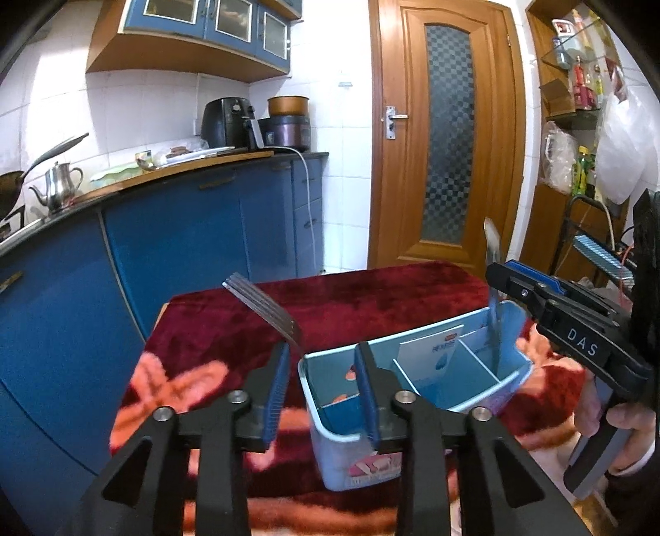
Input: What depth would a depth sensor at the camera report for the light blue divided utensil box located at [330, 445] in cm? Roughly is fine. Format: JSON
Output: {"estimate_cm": 10}
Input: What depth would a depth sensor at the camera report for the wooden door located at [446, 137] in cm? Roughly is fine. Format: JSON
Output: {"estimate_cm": 103}
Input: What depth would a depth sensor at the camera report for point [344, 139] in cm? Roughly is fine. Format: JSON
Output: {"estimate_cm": 126}
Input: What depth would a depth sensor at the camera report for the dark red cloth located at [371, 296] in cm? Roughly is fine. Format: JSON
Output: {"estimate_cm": 38}
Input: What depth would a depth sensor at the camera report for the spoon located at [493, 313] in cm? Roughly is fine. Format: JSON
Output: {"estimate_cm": 18}
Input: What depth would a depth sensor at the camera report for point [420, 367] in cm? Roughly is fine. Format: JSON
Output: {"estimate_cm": 18}
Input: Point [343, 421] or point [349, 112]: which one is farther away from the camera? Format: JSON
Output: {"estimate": "point [349, 112]"}
